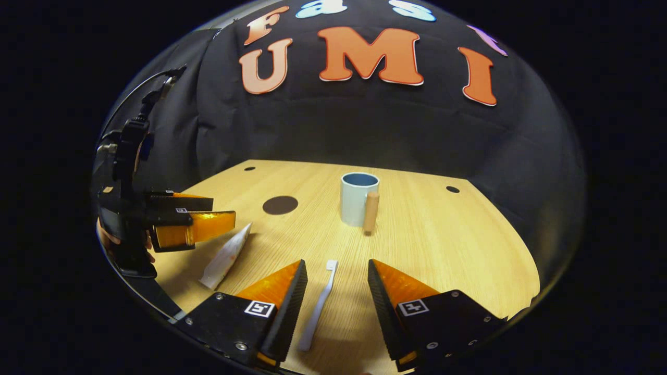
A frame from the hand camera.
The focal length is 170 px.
How much is the distance from the cup located at <358, 199> to the white toothbrush located at <318, 307>? Use a full sentence. Answer: Taking depth into account, the cup located at <358, 199> and the white toothbrush located at <318, 307> are 21.3 centimetres apart.
Report the depth value at the cup located at <358, 199>. Use a full sentence. Answer: The camera is separated from the cup located at <358, 199> by 29.9 centimetres.
What's the range from the camera to the white toothbrush located at <318, 307>? Use a full sentence. Answer: In camera coordinates, the white toothbrush located at <318, 307> has a depth of 16.1 centimetres.
From this vantage point, how far off is point <267, 204>? Use a full sentence. Answer: The estimated depth of point <267, 204> from the camera is 40.0 centimetres.
